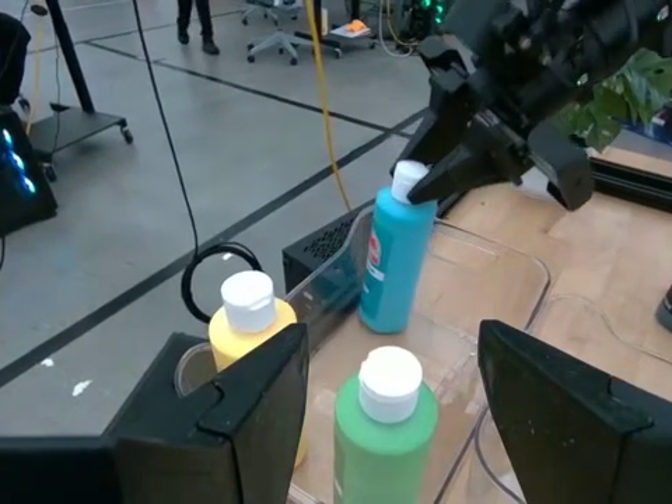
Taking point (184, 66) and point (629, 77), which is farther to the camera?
point (184, 66)

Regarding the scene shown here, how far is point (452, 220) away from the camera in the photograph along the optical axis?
23.11 inches

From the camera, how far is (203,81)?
12.214ft

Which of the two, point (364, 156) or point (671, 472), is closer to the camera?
point (671, 472)

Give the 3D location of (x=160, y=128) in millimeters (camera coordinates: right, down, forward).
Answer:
(-1151, -812, 3002)

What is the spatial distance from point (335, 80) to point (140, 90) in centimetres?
153.7

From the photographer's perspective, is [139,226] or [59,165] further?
[59,165]

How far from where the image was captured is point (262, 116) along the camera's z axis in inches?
123.56

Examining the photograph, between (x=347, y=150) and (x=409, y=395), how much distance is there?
8.702ft

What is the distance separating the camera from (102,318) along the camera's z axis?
163.7cm

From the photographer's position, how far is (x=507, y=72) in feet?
0.996

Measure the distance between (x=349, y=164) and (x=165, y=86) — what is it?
193.0cm

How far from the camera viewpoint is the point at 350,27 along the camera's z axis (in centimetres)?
465.5

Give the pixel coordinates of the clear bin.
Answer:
[513,287]

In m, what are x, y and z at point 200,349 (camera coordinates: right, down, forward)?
(-0.081, 0.059, 0.274)

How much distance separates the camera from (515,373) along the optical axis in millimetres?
84

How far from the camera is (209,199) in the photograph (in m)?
2.294

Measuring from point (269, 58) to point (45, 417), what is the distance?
3.756 metres
